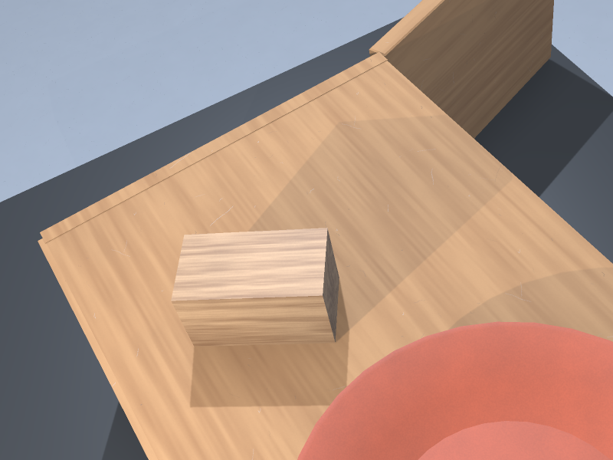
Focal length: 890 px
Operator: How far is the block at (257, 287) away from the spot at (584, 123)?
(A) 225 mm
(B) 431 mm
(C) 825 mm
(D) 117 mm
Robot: (B) 431 mm
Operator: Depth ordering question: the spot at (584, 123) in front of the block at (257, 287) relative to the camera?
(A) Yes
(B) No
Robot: (B) No
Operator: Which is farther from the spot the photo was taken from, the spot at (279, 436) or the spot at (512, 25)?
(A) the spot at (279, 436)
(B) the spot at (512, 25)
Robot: (B) the spot at (512, 25)
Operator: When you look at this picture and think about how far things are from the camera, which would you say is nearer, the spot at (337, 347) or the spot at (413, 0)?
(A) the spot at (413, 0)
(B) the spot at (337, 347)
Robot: (B) the spot at (337, 347)
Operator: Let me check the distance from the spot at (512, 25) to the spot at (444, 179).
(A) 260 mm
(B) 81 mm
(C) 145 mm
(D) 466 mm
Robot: (A) 260 mm
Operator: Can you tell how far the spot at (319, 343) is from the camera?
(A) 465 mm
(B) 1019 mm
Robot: (A) 465 mm
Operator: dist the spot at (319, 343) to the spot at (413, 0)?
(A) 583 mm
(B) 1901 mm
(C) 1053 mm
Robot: (B) 1901 mm
